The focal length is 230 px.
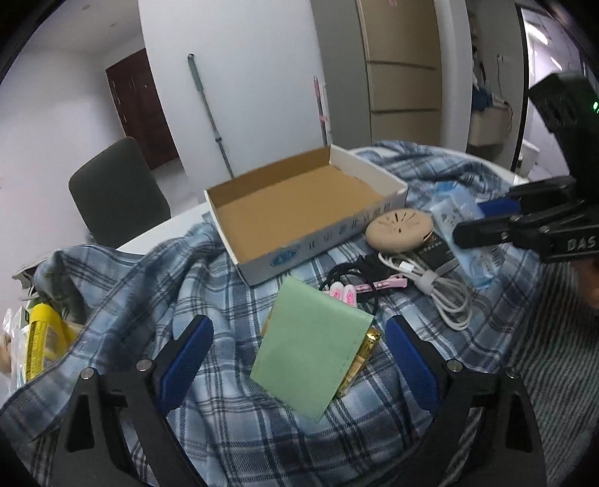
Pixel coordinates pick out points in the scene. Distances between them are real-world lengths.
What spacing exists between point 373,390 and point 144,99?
4.085m

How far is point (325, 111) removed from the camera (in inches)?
49.53

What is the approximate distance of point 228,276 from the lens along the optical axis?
0.262 meters

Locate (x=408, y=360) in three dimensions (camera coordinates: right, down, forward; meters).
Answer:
(0.047, 0.046, 0.083)

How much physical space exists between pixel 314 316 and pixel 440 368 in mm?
94

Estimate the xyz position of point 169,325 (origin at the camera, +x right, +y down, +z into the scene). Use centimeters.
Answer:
(-13.0, 7.2, 19.5)

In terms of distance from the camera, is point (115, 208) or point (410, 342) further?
point (115, 208)

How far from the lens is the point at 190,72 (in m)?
0.828

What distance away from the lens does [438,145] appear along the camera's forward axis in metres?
1.109

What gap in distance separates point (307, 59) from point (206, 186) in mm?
998

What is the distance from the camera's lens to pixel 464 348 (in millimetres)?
154

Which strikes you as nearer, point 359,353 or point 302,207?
point 359,353

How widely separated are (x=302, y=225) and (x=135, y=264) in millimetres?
217

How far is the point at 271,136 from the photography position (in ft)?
4.115

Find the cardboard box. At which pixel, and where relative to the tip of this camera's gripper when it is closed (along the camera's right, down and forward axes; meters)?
(300, 210), offset (0.001, -0.095, 0.193)

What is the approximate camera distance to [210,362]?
18.1 centimetres

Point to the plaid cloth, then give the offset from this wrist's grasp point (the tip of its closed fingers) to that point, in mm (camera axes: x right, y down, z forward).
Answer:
(210, 285), offset (-103, 2, 120)

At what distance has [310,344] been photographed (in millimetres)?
149

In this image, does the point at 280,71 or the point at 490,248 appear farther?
the point at 280,71
